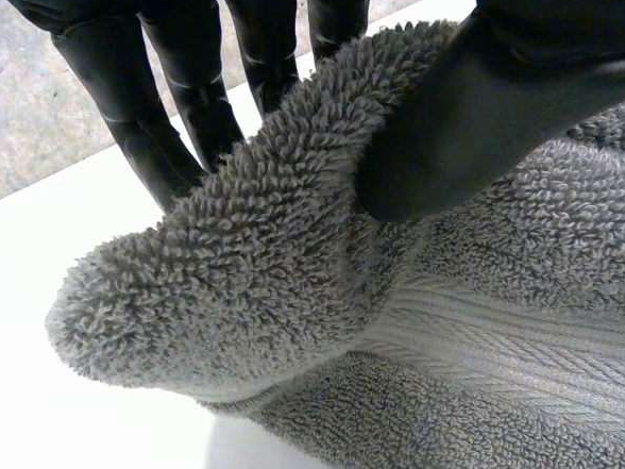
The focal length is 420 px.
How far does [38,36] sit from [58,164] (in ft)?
0.592

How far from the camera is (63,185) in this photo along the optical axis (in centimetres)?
60.9

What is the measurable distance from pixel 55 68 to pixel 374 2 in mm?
552

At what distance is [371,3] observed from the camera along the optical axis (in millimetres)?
781

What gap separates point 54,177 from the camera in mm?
650

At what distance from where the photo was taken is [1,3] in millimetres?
554

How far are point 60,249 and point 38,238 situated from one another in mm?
62

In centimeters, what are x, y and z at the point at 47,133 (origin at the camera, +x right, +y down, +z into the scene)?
(-40.0, -15.2, 63.6)

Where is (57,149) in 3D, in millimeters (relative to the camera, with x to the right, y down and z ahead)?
(-393, -131, 651)

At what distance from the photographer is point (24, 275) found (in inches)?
17.33

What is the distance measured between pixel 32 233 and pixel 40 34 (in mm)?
283

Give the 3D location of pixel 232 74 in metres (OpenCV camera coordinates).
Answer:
(-0.138, -0.274, 0.723)

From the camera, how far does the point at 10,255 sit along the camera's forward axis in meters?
0.489

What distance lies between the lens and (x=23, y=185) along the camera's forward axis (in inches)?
25.51

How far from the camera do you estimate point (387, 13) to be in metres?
0.806

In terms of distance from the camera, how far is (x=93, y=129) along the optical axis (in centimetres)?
66.1
